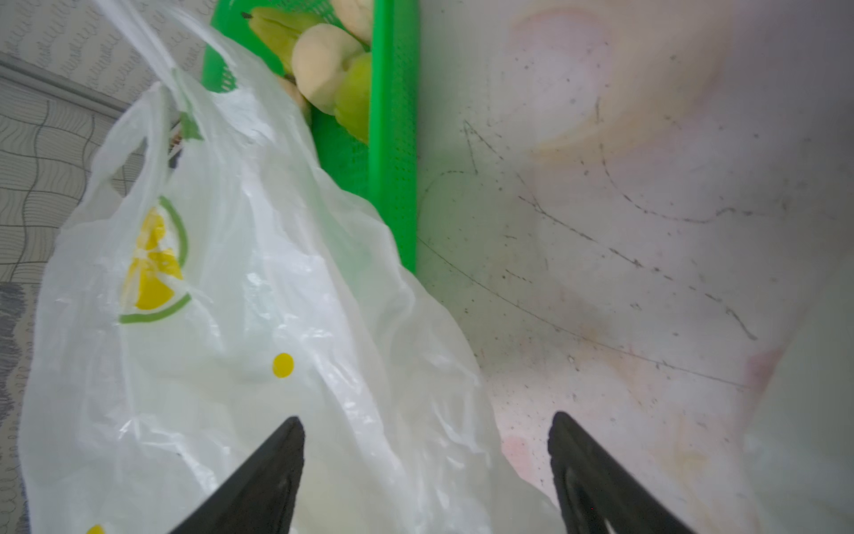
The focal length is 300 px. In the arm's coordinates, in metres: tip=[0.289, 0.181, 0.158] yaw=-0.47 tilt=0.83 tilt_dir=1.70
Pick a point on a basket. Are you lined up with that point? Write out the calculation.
Basket: pixel (375, 173)
Going straight down, the gripper lands at: (529, 372)
Offset right in the image ~ -0.059 m
Offset up in the image ~ 0.114 m
Image right, in the arm's axes = (cos(yaw), sin(yaw)) = (cos(-0.47), sin(-0.47)) = (0.892, -0.453)
Image up, in the arm's axes = (-sin(yaw), cos(yaw)) = (0.453, 0.892)
Move = offset right * image right + offset up * image up = -0.059 * (0.892, -0.453) + 0.114 * (0.453, 0.892) = (-0.001, 0.128) m
New position = tip + move = (0.289, 0.181) + (-0.001, 0.128) = (0.288, 0.309) m
Distance to move = sqrt((-0.001)**2 + 0.128**2) = 0.128 m
Lined up (within 0.02 m)? 0.128 >= 0.02, so no
